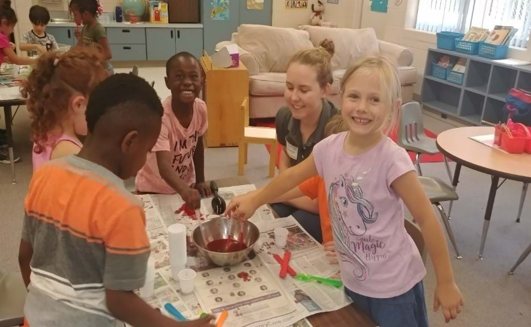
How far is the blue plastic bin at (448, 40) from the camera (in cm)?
512.9
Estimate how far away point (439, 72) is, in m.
5.355
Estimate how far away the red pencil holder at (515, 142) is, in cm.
246.7
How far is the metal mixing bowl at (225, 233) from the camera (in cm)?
143.7
